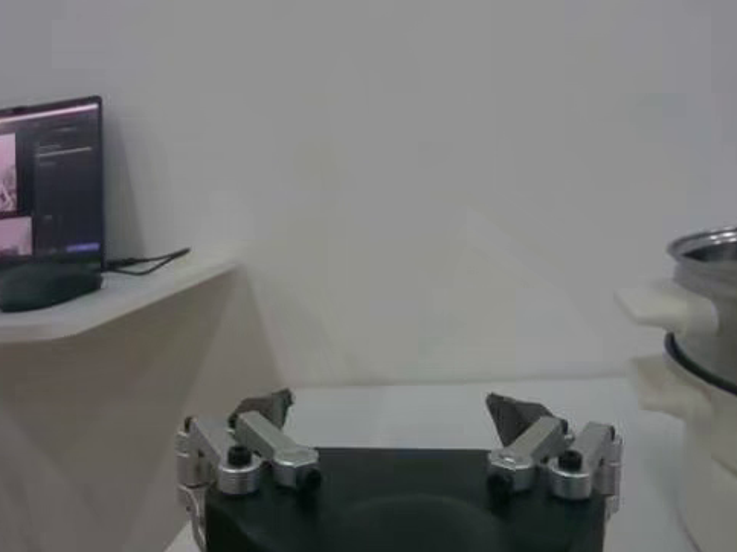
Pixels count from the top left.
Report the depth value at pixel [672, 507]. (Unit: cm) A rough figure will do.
About 41 cm.
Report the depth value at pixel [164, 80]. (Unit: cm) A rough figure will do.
About 72 cm.
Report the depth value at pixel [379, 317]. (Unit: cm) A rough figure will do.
About 72 cm.
